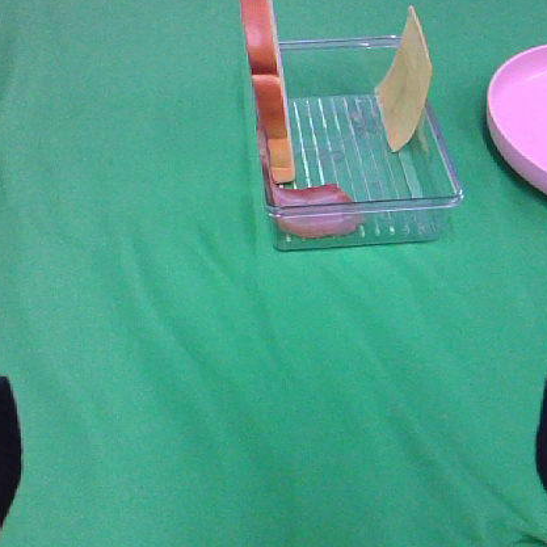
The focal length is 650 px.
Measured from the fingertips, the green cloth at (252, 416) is 11 inches away.
